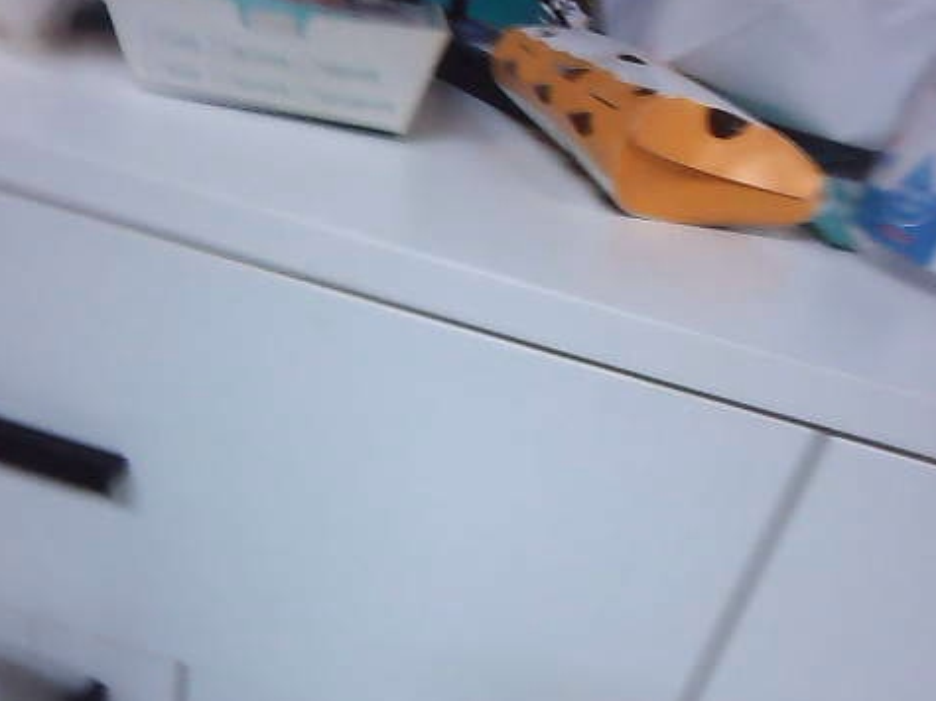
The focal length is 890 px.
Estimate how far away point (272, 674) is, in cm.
37.9
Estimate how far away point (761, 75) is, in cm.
44.7
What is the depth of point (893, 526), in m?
0.28
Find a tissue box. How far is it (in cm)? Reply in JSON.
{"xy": [349, 62], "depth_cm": 34.1}
